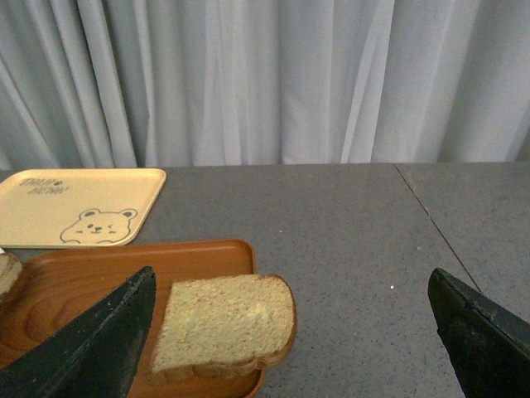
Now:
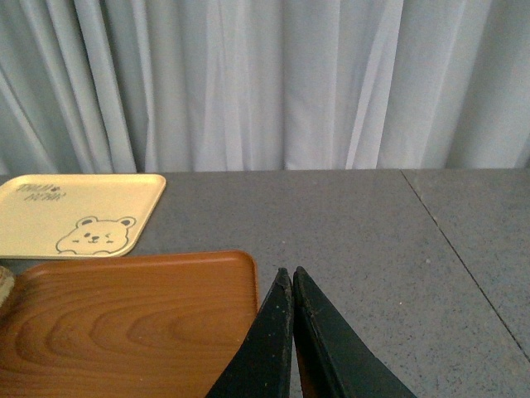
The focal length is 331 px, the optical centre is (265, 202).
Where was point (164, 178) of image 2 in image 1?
[164, 172]
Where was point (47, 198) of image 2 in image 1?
[50, 192]
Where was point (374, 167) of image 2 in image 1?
[369, 161]
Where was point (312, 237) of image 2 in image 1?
[308, 227]
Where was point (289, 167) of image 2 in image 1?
[286, 162]
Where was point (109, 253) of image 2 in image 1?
[112, 242]
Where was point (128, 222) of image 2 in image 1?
[130, 214]
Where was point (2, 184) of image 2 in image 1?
[5, 179]
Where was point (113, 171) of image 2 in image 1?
[114, 165]
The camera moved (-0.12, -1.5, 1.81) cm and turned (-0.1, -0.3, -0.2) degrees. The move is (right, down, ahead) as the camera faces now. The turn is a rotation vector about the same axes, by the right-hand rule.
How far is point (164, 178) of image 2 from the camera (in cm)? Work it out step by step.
In image 1: (164, 172)
Lens distortion: small
Corrected for the turn = (164, 172) rotated by (0.1, 0.3, 0.2) degrees = (166, 171)
Parallax in y = 171 − 178 = -7 px, too small to triangulate
Estimated depth ≈ 63.1 cm
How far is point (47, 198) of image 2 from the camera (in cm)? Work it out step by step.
In image 1: (50, 192)
Lens distortion: small
Corrected for the turn = (50, 192) rotated by (0.1, 0.3, 0.2) degrees = (52, 191)
Parallax in y = 191 − 198 = -7 px, too small to triangulate
Estimated depth ≈ 59.2 cm
